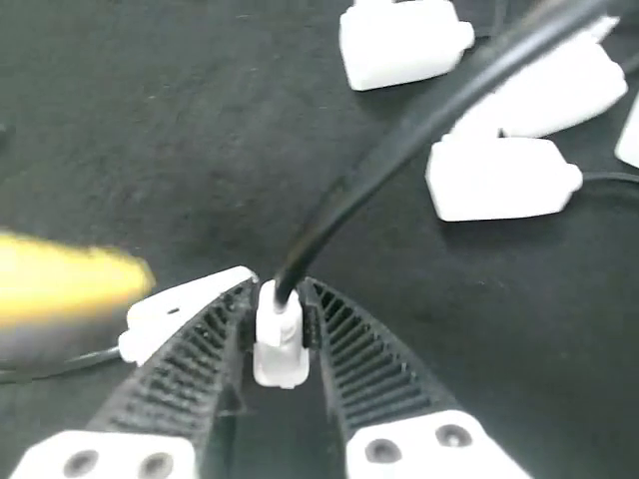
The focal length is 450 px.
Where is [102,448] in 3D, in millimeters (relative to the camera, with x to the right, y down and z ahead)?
(-34, 34, 72)

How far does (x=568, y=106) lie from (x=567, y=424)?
4.83 inches

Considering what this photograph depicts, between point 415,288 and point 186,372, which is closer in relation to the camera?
point 186,372

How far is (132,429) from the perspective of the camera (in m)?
0.078

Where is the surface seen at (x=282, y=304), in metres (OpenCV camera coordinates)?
(-0.008, 0.018, 0.111)

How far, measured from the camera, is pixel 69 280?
0.098 meters

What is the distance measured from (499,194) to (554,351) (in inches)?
2.53

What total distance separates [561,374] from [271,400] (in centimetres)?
11.1

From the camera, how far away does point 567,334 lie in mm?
177

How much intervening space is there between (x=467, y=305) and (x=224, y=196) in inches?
4.41

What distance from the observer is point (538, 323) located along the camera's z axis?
17.8cm

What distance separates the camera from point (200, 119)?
0.689ft

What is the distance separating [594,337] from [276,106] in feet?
0.537

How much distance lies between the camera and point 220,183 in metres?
0.201

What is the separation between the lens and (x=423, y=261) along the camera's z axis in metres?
0.187

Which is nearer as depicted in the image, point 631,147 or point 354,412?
point 354,412

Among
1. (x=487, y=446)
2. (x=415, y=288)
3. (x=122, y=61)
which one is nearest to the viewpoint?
(x=487, y=446)

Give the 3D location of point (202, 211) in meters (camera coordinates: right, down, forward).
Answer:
(-0.049, -0.009, 0.198)

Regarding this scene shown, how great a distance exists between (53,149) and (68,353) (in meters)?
0.093

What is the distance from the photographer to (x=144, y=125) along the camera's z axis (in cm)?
21.1

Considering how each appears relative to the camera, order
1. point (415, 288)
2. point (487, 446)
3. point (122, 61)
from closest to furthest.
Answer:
1. point (487, 446)
2. point (415, 288)
3. point (122, 61)

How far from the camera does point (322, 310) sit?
115mm

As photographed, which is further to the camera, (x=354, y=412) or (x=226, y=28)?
(x=226, y=28)
